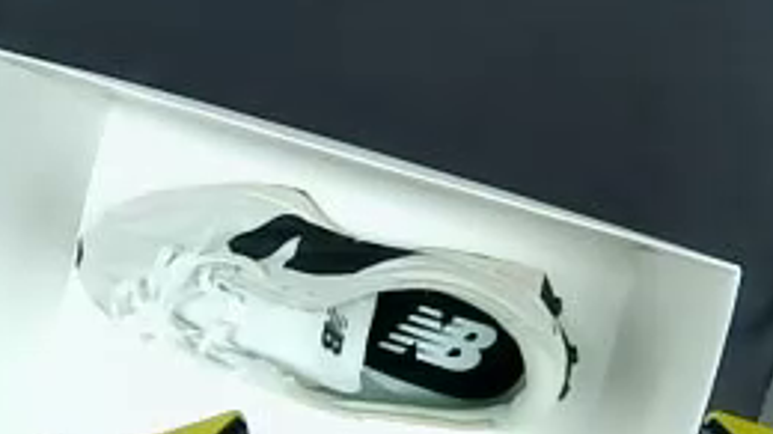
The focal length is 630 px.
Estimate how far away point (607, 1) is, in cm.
38.6
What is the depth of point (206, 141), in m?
0.38
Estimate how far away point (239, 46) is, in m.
0.38
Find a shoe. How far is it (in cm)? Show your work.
Position in the image: (236, 274)
Endpoints: (297, 393), (350, 235)
Size in pixels = √((350 - 297)² + (393 - 235)²) = 167 px
True size ≈ 8.4 cm
Depth = focal length · true size / size in pixels = 630 · 8.4 / 167 = 31.7 cm
